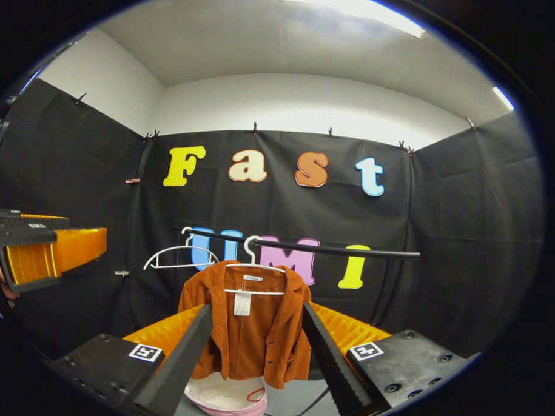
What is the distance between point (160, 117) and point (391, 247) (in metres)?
2.373

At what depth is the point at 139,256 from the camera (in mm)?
993

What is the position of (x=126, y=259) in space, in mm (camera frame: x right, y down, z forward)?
(-986, 381, 945)

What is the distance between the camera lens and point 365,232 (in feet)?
3.492

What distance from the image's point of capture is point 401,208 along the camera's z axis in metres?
1.096

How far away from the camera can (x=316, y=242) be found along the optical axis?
1.052 meters

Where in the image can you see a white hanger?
(253, 265)

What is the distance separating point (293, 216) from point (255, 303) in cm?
64.4

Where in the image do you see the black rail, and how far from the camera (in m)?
(333, 250), 0.411 m

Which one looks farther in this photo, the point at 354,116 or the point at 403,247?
the point at 354,116

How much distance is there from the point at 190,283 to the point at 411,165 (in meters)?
1.562

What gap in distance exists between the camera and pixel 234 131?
1.187 meters

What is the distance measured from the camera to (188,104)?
1.562m

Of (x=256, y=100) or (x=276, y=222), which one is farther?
(x=256, y=100)

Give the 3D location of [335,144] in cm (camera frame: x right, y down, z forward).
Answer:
(39.5, -48.3, 119.0)

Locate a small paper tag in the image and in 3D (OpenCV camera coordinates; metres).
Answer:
(242,303), at (-0.097, 0.324, 0.509)

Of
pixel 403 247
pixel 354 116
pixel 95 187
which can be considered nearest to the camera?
pixel 95 187

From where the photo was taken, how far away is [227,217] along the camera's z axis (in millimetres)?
1079

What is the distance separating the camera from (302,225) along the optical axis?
1072mm

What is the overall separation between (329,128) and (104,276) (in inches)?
76.21
